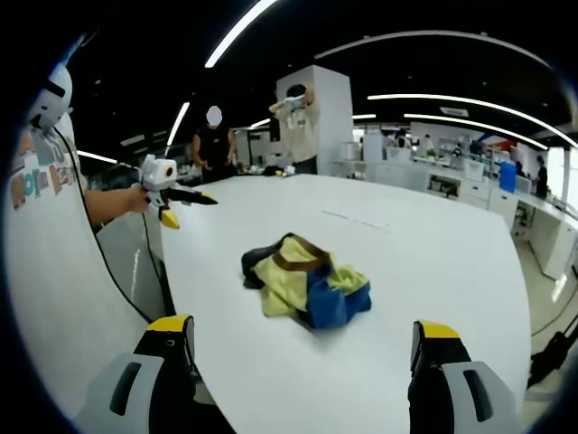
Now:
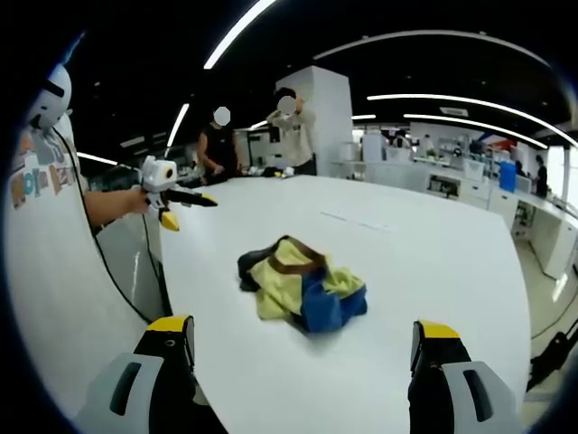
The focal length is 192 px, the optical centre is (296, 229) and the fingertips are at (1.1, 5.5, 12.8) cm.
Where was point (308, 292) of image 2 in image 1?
[313, 289]
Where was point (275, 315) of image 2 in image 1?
[279, 311]
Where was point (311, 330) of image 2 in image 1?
[316, 326]
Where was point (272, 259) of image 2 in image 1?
[276, 256]
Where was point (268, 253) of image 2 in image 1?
[273, 250]
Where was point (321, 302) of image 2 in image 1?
[326, 298]
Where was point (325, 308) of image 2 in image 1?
[330, 304]
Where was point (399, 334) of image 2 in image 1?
[401, 332]
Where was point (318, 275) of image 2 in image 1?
[323, 272]
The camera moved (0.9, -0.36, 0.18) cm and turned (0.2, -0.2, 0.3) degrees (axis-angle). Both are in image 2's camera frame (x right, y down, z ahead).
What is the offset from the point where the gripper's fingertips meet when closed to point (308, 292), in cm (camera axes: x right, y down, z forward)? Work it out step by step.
In image 1: (313, 289)
Lens distortion: small
With the camera's turn undone = (313, 289) rotated by (-0.2, 0.2, -0.3) degrees = (314, 290)
Shift in x = 314 - 308 = 6 px, too small to triangulate
Estimated depth ~ 27.0 cm
Right of the camera ~ 1.7 cm
Down from the camera ~ 9.2 cm
From the fingertips = (right, down, depth) - fingertips = (1.7, 9.2, 27.0) - (1.1, 5.5, 12.8) = (0.6, 3.7, 14.2) cm
Would closing now pinch that exact spot? no
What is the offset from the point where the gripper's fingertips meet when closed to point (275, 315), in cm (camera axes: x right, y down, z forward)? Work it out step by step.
In image 1: (279, 311)
Lens distortion: small
With the camera's turn undone = (279, 311) rotated by (-0.2, 0.2, -0.3) degrees = (280, 312)
Shift in x = 280 - 275 = 5 px, too small to triangulate
Estimated depth ~ 29.1 cm
Right of the camera ~ -3.5 cm
Down from the camera ~ 14.0 cm
From the fingertips = (right, down, depth) - fingertips = (-3.5, 14.0, 29.1) - (1.1, 5.5, 12.8) = (-4.6, 8.5, 16.3) cm
Would closing now pinch that exact spot? no
